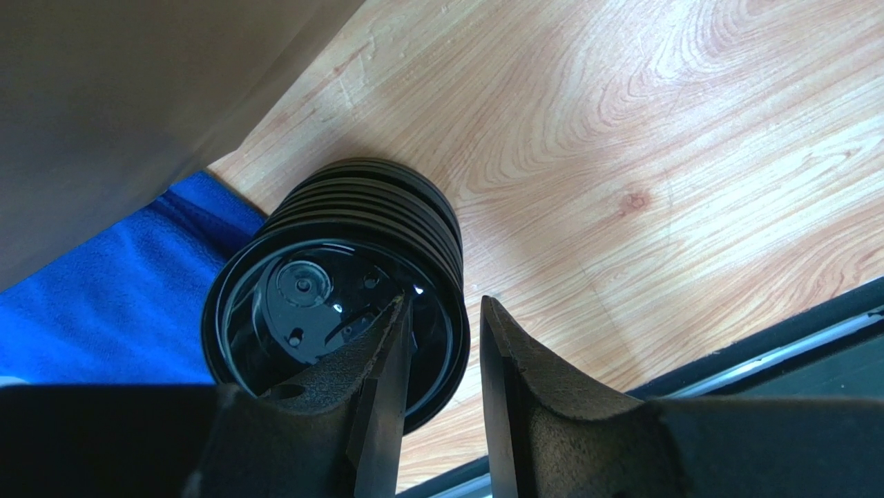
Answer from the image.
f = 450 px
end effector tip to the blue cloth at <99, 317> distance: 198 millimetres.
